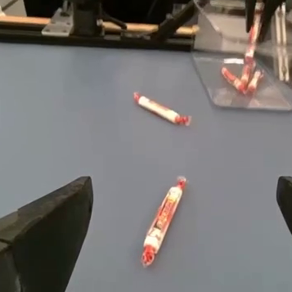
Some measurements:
Relative to my fingertips, how far to the side is the stick seen at (164, 218)? Answer in millimetres. Count right as positive.
-7
How far must the end effector move forward until its tips are level with the stick seen at (164, 218)? Answer in millimetres.
88
